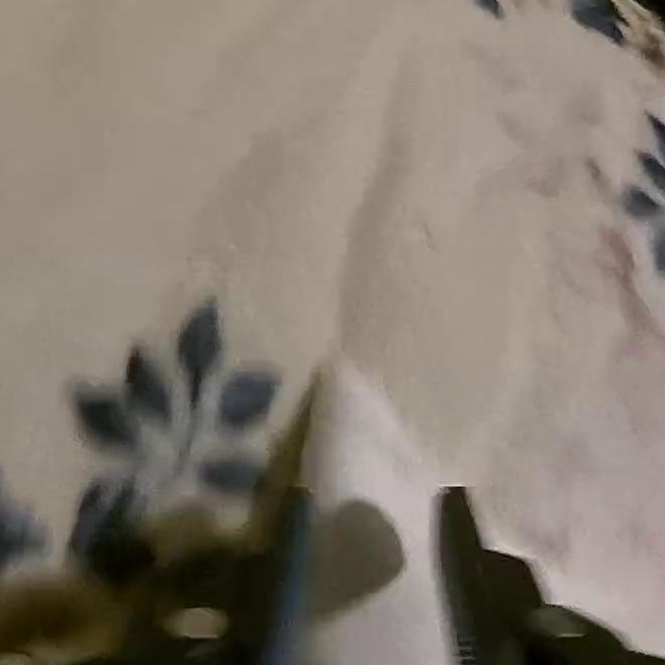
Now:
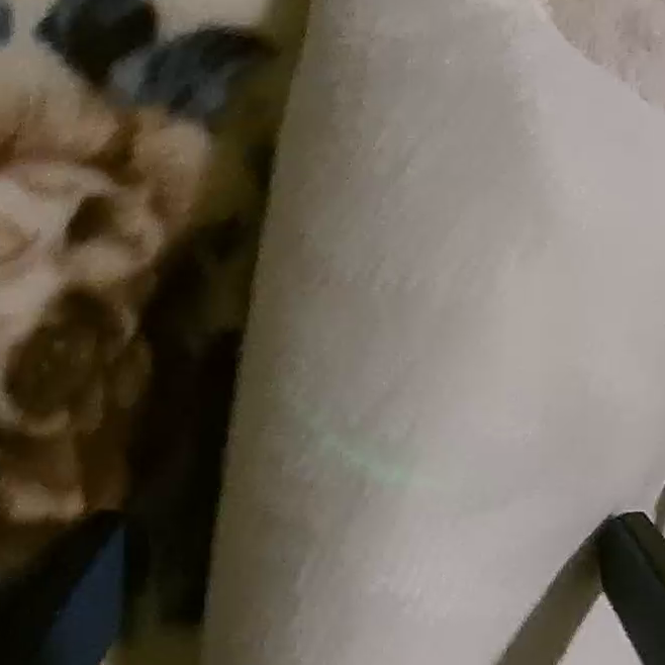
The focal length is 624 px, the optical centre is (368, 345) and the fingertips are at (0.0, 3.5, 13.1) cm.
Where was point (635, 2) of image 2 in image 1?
[578, 430]
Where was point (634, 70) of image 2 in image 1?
[564, 504]
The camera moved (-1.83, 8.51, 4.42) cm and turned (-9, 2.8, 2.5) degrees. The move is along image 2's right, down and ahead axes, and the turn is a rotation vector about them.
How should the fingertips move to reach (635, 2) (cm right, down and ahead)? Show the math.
Same point in image 1: (578, 430)
Lens distortion: too large to triangulate
Depth by eye ≈ 13.8 cm
Right of the camera ≈ 7.2 cm
Down from the camera ≈ -9.2 cm
Offset = (right, down, depth) − fingertips = (7.2, -9.2, 13.8) − (0.0, 3.5, 13.1) = (7.2, -12.7, 0.7) cm
If I closed now, would that point be between the fingertips? no
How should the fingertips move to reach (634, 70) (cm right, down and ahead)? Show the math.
Same point in image 1: (564, 504)
Lens distortion: too large to triangulate
Depth by eye ≈ 13.8 cm
Right of the camera ≈ 6.8 cm
Down from the camera ≈ -7.0 cm
Offset = (right, down, depth) − fingertips = (6.8, -7.0, 13.8) − (0.0, 3.5, 13.1) = (6.8, -10.5, 0.7) cm
If I closed now, would that point be between the fingertips? no
